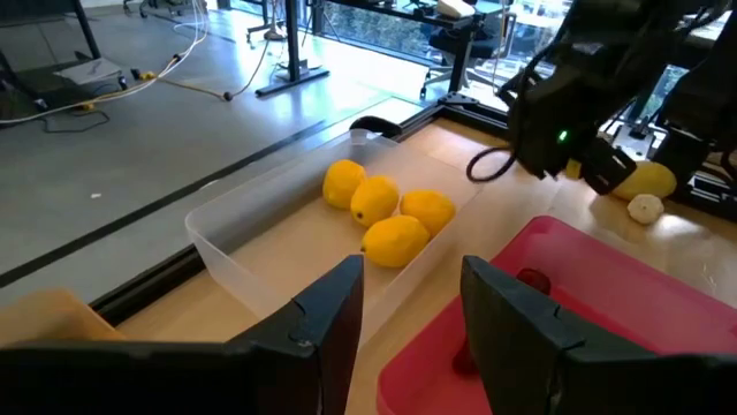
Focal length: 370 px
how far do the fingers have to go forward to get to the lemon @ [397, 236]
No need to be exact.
24 cm
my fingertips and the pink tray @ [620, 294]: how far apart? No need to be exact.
32 cm
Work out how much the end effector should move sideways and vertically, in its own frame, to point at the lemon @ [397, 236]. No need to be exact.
Right 1 cm, down 9 cm
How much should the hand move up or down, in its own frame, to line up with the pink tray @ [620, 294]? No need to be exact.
Down 13 cm
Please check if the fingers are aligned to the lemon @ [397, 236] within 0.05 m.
No
